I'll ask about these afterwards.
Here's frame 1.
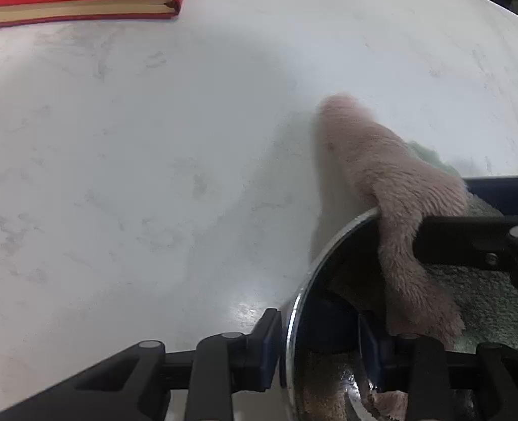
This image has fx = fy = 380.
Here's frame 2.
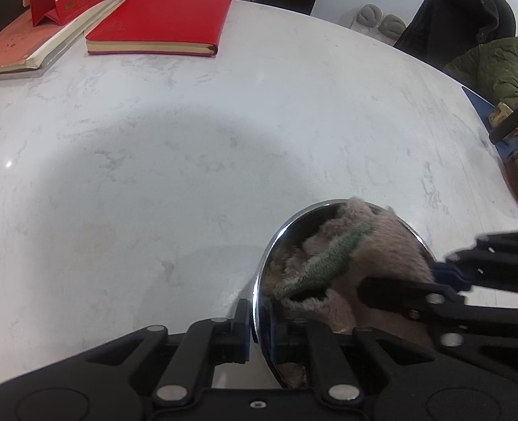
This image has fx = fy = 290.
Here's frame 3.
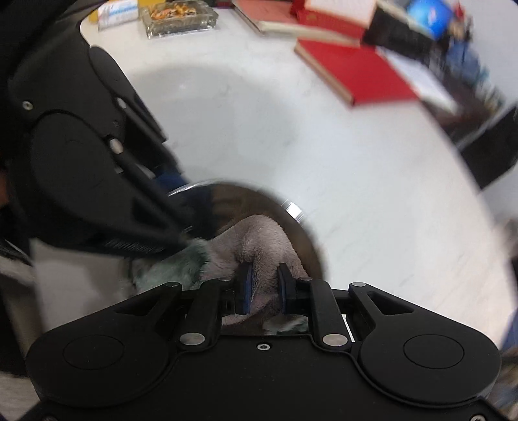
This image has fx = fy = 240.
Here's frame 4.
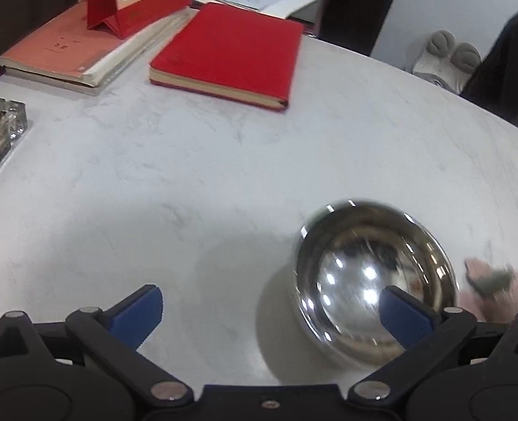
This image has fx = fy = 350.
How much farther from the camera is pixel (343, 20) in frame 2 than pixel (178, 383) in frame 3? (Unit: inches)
63.6

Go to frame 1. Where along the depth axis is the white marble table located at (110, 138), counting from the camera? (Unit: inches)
8.0

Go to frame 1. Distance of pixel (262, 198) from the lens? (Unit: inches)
7.9

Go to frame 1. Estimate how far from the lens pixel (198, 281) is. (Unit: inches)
6.9

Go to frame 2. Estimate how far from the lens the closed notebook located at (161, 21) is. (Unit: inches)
13.0

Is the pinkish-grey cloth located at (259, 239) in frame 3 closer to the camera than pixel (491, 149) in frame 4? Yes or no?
yes

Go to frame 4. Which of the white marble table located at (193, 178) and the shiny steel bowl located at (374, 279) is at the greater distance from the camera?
white marble table

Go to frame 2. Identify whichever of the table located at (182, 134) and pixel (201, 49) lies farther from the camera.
pixel (201, 49)

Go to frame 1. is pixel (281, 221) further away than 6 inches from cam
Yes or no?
yes

